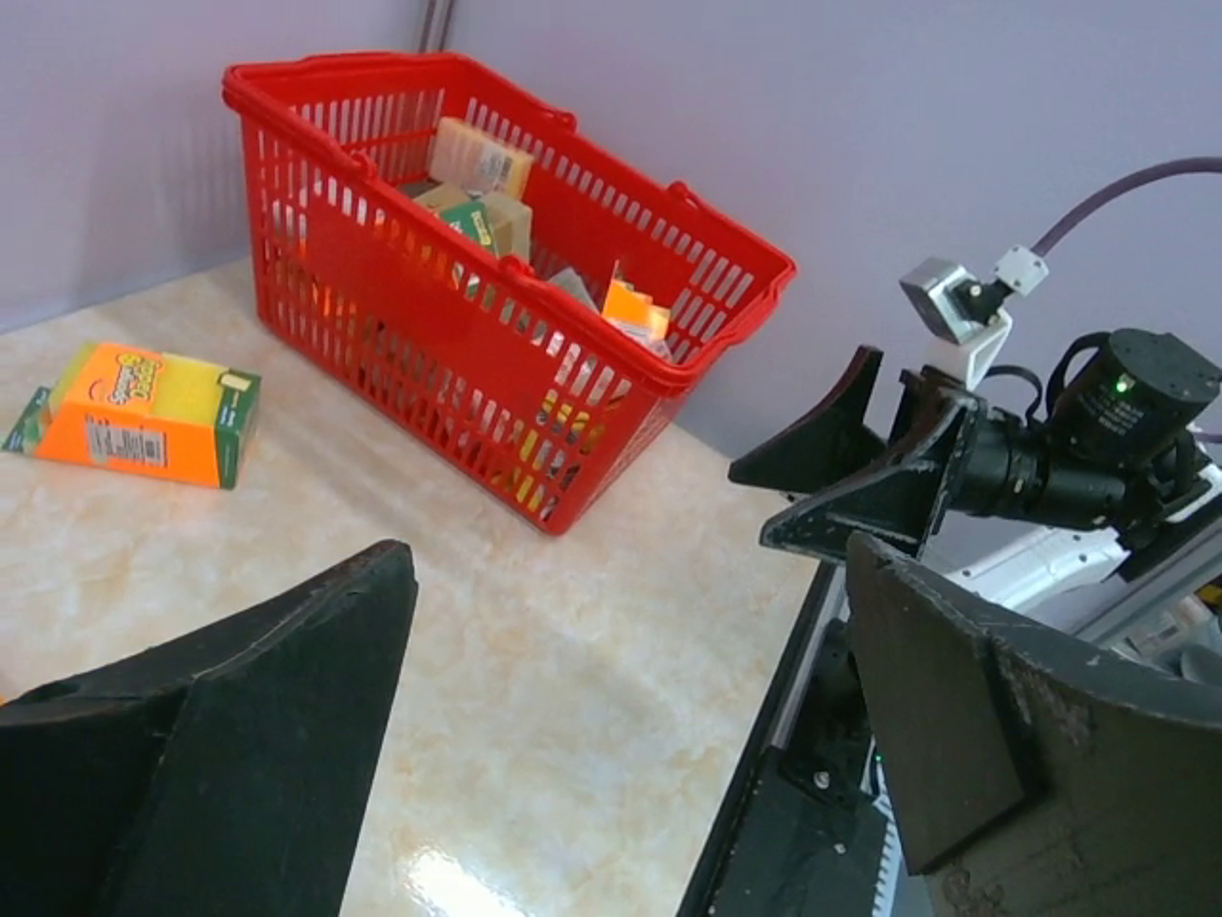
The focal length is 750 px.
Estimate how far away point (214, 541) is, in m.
0.562
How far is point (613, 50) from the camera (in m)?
0.786
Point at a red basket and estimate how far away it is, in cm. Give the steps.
Pixel: (541, 400)
Edges: (227, 72), (679, 404)
Apparent span = √((679 − 227)² + (404 − 72)²) = 561 px
Real span ≈ 43.6 cm
Depth = focal length × real span ÷ apparent span = 750 × 43.6 ÷ 561 = 58.3 cm
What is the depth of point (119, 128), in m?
0.626
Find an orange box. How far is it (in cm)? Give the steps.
Pixel: (128, 409)
Edges: (123, 471), (143, 351)
Apparent span = √((143 − 123)² + (471 − 351)²) = 122 px
Real span ≈ 9.4 cm
Depth = focal length × real span ÷ apparent span = 750 × 9.4 ÷ 122 = 57.8 cm
